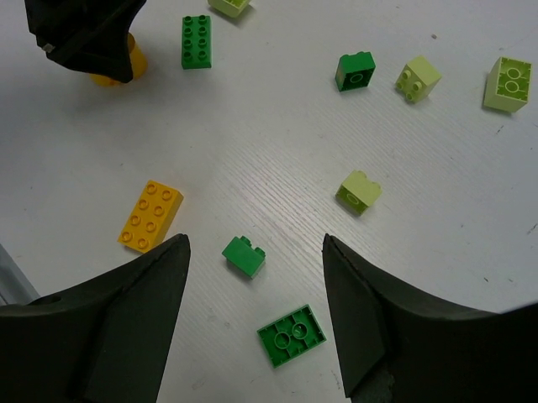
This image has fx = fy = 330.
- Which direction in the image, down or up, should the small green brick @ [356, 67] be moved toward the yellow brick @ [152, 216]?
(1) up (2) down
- 2
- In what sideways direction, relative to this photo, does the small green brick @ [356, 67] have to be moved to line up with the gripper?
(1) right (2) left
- 2
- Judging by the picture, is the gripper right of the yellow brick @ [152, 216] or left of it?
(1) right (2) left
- 1
